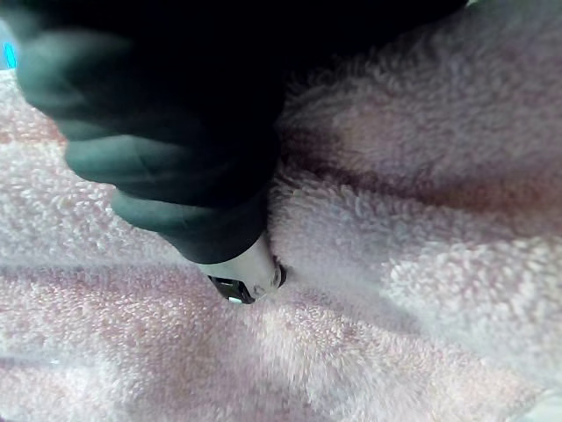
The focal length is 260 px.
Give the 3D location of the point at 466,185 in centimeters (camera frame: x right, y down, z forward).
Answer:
(4.9, -0.9, 6.7)

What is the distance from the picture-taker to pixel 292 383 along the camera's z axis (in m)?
0.109

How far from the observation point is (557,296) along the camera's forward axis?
0.213 ft

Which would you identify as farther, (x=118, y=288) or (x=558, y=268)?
(x=118, y=288)

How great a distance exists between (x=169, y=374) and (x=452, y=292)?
0.104 metres

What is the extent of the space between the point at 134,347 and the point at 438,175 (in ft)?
0.379

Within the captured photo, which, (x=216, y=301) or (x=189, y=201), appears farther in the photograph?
(x=216, y=301)

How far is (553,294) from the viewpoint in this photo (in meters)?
0.065

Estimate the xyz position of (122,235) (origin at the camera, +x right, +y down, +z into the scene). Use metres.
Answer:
(-0.044, 0.004, 0.077)

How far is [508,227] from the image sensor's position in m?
0.066

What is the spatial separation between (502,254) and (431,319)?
0.102 feet

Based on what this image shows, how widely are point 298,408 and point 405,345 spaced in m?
0.051

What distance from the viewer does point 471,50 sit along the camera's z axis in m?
0.054

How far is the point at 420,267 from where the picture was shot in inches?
3.18

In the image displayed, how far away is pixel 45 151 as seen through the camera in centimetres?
6.9

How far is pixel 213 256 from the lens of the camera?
0.228ft

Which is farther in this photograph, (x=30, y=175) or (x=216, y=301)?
(x=216, y=301)

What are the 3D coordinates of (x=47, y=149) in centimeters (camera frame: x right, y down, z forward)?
(-5.9, -1.8, 6.9)

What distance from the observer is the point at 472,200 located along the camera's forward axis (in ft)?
0.223
